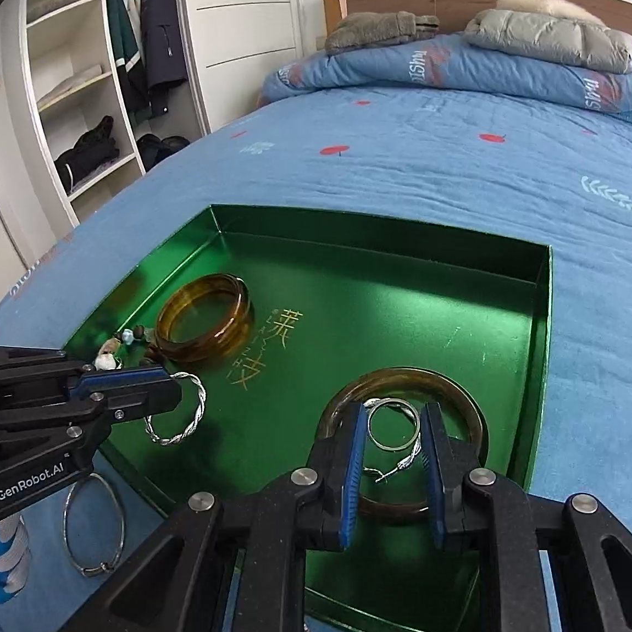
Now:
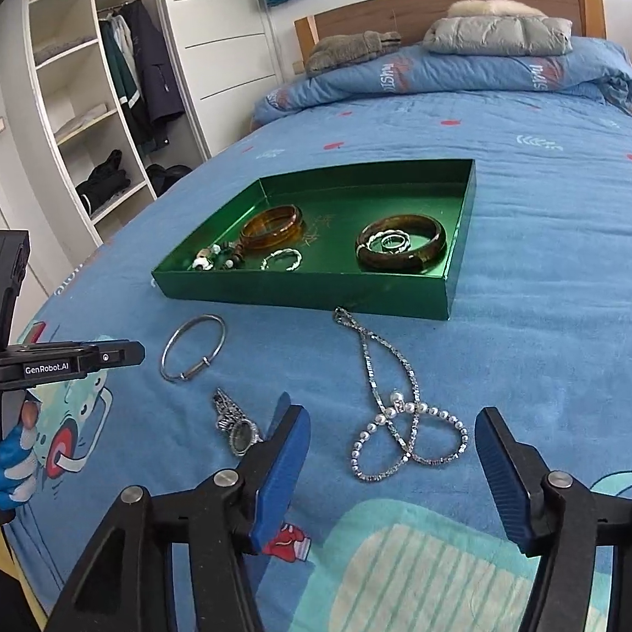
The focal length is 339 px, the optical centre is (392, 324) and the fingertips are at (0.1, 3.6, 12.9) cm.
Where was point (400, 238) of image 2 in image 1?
[403, 421]
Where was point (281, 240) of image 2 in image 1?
[207, 354]
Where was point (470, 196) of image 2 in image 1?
[545, 331]
